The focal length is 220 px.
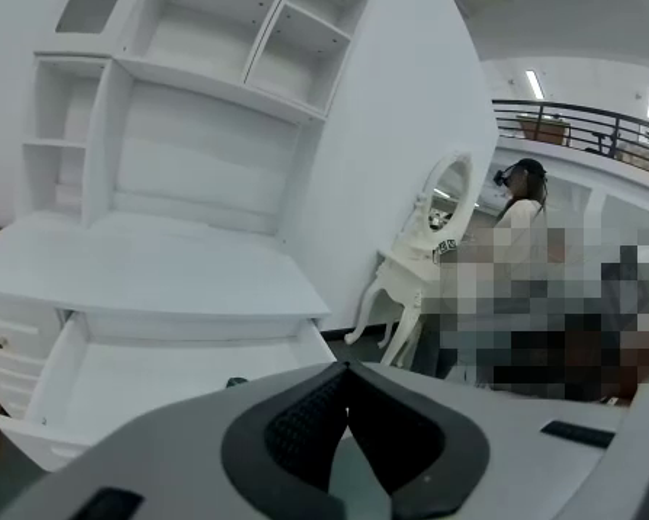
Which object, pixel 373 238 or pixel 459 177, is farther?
pixel 459 177

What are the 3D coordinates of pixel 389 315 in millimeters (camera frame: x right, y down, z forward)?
(522, 456, 1692)

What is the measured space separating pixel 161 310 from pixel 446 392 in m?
0.47

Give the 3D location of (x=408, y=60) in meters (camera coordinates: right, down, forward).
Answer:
(0.447, -1.120, 0.906)

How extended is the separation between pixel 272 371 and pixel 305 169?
2.224 ft

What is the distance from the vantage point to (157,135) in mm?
663

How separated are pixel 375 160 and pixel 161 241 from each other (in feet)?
3.46

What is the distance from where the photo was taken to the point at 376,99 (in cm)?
95.5

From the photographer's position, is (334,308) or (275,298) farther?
(334,308)

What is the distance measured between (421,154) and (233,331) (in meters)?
1.40

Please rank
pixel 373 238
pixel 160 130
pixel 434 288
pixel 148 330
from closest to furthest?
pixel 148 330
pixel 160 130
pixel 434 288
pixel 373 238

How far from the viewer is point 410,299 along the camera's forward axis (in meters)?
1.18

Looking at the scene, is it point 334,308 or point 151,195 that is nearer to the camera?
point 151,195

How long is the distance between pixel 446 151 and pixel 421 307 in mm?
1105

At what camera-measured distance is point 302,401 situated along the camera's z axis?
0.238 ft

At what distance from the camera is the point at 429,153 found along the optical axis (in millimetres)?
1258

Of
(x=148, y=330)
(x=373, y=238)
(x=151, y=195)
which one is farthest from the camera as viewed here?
(x=373, y=238)

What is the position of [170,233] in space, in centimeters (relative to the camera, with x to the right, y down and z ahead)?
(-53.5, -9.0, 68.5)

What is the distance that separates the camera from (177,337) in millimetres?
467

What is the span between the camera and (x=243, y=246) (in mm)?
789

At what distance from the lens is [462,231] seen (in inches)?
70.59

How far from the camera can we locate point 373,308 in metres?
1.59

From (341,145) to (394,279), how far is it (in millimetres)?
828
